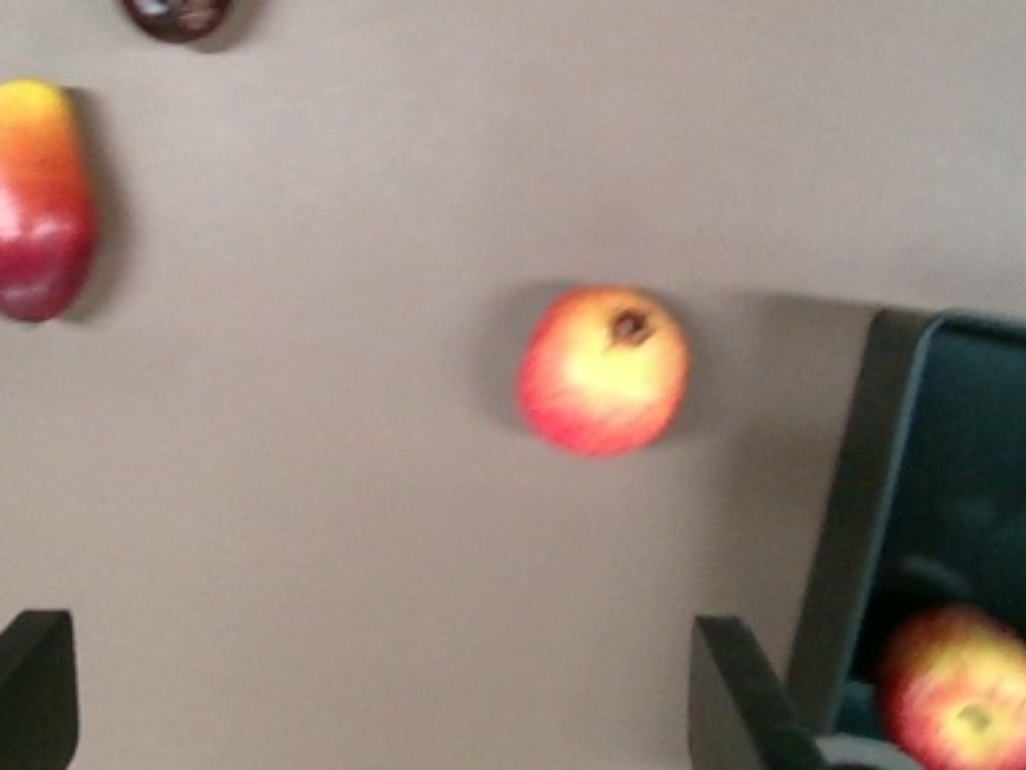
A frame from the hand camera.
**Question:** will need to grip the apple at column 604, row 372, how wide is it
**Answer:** About 6.9 centimeters across.

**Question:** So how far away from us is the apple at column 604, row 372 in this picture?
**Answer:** Somewhere near 44.9 centimeters.

